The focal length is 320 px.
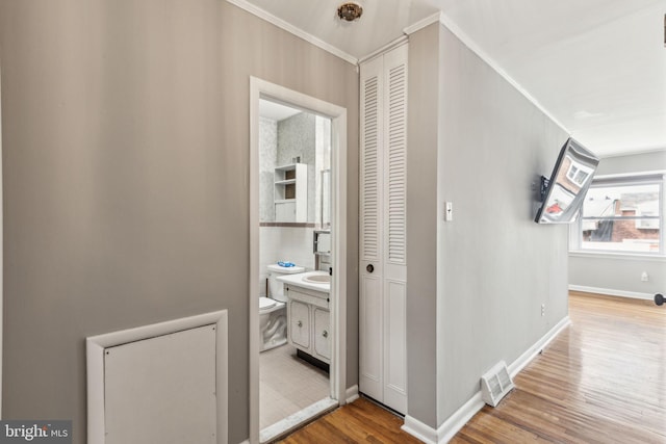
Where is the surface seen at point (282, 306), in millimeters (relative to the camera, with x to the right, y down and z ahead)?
(-537, 897, 3355)

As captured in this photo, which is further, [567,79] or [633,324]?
[633,324]

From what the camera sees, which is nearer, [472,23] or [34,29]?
[34,29]

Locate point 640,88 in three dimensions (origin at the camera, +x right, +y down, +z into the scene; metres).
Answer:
(2.73, -1.18, 2.80)

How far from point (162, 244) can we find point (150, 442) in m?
0.86

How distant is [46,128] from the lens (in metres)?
1.16

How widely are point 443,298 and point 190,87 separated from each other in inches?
70.1

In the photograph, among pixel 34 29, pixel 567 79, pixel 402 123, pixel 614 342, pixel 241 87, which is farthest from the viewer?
pixel 614 342

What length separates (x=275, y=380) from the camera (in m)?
2.59

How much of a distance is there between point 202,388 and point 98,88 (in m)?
1.41

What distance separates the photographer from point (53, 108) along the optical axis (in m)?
1.17

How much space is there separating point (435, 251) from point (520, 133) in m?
1.75

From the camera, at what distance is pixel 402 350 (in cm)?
204

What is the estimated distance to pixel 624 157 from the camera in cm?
538

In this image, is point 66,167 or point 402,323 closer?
point 66,167

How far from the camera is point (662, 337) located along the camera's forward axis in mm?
3570

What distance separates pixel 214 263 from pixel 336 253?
862 millimetres

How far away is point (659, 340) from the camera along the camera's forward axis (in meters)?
3.48

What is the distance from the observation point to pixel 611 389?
2477mm

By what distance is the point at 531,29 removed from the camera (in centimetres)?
195

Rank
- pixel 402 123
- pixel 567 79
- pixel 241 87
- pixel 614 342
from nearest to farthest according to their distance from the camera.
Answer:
pixel 241 87 < pixel 402 123 < pixel 567 79 < pixel 614 342

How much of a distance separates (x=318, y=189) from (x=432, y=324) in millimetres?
2126

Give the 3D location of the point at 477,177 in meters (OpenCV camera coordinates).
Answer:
(1.01, -0.31, 2.21)
